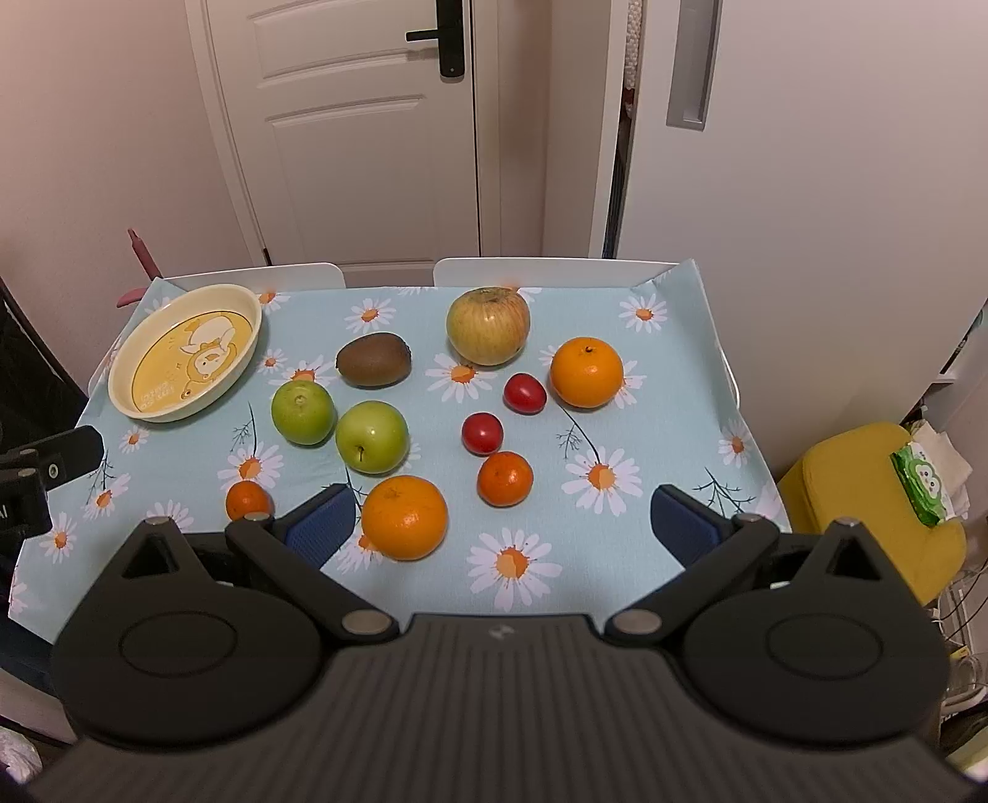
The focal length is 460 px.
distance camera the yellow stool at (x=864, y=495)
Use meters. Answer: 0.638 m
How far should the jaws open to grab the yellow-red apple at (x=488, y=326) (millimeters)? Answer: 71 mm
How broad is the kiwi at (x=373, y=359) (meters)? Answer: 0.066 m
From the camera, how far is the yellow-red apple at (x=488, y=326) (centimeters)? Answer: 37.0 cm
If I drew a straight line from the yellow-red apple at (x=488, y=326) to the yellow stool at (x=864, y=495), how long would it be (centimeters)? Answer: 78.3 cm
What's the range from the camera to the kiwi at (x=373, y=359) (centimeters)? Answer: 37.9 cm
